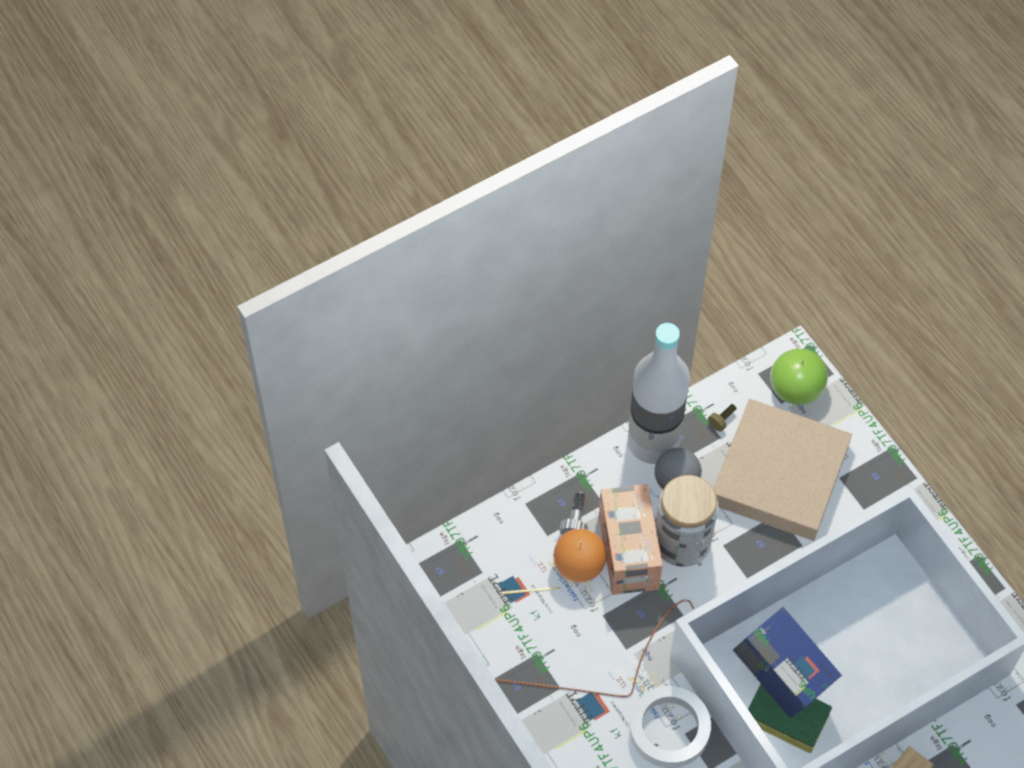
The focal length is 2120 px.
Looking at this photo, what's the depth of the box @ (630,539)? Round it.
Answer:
2.9 metres
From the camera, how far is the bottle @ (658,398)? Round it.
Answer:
2.9 metres
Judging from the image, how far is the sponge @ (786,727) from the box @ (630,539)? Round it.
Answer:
0.3 metres
